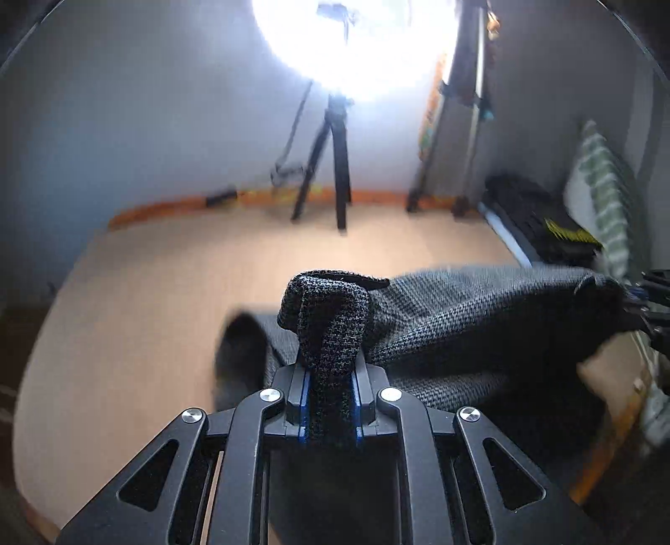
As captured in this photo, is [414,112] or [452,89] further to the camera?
[414,112]

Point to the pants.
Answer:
(461, 319)

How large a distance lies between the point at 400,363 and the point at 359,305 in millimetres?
36

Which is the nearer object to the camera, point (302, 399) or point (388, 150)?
point (302, 399)

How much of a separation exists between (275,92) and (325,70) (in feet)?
0.465

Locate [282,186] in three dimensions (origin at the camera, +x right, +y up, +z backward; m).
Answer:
(-0.077, 0.148, -0.389)

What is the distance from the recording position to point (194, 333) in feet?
0.797

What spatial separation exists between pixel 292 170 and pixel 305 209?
86mm

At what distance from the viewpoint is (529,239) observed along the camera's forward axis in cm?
36.0

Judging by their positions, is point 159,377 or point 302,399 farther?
point 159,377

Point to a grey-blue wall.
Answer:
[126, 105]

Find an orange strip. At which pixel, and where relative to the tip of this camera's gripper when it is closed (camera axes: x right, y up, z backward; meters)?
(176, 208), offset (-0.305, 0.175, -0.300)

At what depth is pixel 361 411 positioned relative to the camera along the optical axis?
7.3 cm

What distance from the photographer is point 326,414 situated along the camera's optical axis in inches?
3.67

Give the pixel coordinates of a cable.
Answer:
(293, 134)

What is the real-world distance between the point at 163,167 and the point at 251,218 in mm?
235

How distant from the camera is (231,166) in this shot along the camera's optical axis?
1.437 feet

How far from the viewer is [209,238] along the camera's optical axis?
0.362 m

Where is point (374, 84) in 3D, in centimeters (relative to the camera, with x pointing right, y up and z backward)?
(7.5, 33.7, -35.1)

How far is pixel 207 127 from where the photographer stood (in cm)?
37.2

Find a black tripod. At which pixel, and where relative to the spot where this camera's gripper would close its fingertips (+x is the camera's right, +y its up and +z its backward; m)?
(340, 167), offset (0.013, 0.193, -0.214)

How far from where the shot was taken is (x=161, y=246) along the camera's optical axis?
34.3 centimetres
